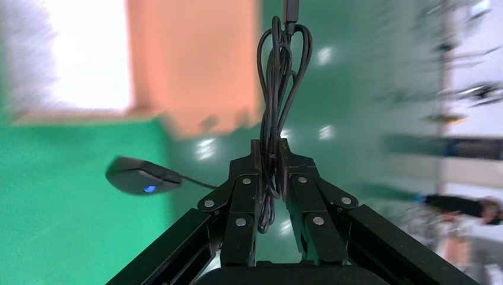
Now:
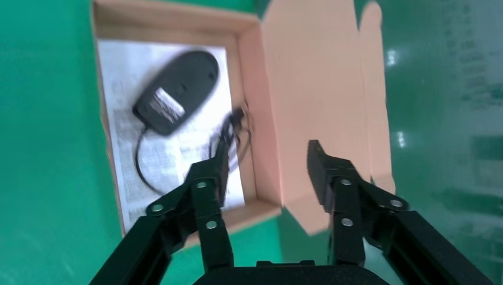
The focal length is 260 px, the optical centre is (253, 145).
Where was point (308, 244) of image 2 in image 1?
[193, 171]
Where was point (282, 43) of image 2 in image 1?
out of view
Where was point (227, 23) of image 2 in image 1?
out of view
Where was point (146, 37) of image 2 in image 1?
out of view
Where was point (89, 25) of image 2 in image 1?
out of view
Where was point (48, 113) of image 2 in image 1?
out of view
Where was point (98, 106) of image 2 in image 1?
out of view
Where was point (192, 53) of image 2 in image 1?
out of view
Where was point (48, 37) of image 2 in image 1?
out of view
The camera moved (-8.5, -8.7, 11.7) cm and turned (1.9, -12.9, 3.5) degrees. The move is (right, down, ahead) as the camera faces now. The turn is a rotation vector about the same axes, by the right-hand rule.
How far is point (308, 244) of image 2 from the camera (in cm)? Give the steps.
Same point in image 1: (193, 171)
Lens distortion: small
Without the rotation = (193, 171) rotated by (-1.9, 12.9, -3.5) degrees = (254, 181)
Parallax in y = 181 - 244 = -63 px
Pixels from centre = 181 - 145 = 36 px
Depth = (focal length * move down - pixels from centre * move ahead) / parallax = (260 * (-8.7) - 36 * 11.7) / (-63) = (-2262 - 421.2) / (-63) = -2683.2 / (-63) = 42.6 cm
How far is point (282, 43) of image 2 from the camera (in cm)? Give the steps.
Same point in image 1: out of view, so can't triangulate
Estimated depth: about 32.3 cm
